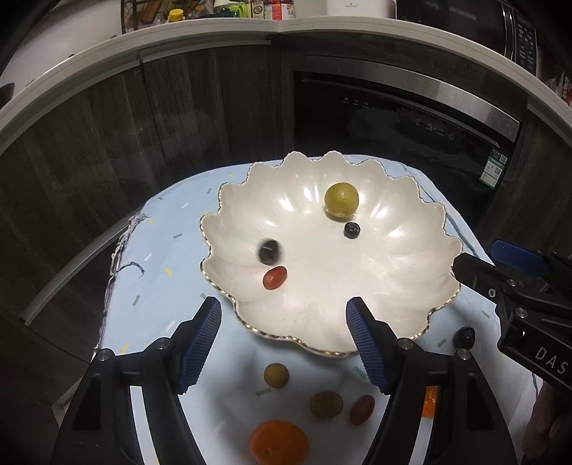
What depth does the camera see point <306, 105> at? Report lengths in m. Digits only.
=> 0.541
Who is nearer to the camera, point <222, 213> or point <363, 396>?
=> point <363, 396>
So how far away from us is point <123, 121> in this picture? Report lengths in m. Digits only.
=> 0.302
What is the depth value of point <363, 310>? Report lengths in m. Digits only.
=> 0.098
